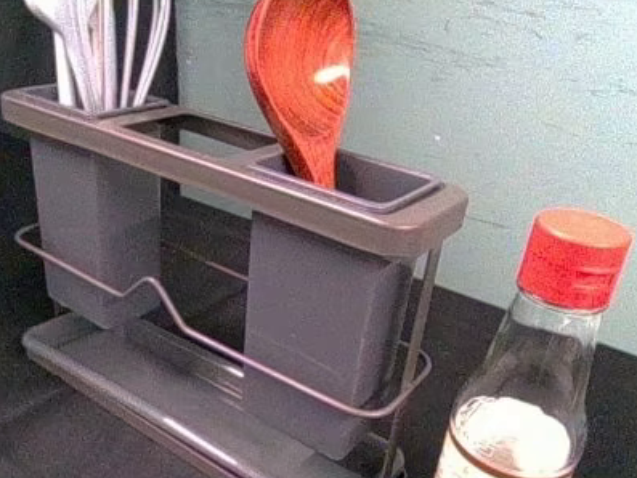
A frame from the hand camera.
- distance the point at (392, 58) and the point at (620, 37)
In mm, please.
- roughly 253 millimetres
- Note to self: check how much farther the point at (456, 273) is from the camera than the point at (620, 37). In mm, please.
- 173 millimetres.
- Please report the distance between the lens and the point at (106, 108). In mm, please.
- Roughly 317 millimetres from the viewpoint.
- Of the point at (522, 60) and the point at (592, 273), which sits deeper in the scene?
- The point at (522, 60) is deeper.
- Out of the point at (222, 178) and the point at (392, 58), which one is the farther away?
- The point at (392, 58) is more distant.
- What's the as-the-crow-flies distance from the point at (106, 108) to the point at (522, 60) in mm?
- It comes to 552 millimetres.
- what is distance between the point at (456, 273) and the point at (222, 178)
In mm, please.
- Approximately 652 millimetres.
